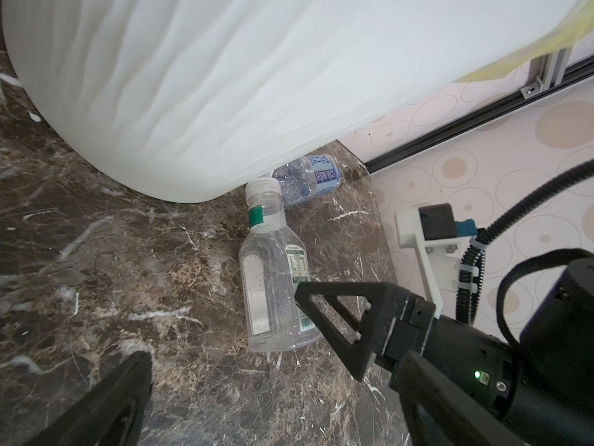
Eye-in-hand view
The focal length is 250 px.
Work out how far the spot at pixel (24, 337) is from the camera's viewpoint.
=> 121 mm from the camera.
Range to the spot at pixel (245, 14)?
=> I'd say 88 mm.
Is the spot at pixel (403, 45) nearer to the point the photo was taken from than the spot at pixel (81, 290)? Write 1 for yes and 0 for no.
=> 1
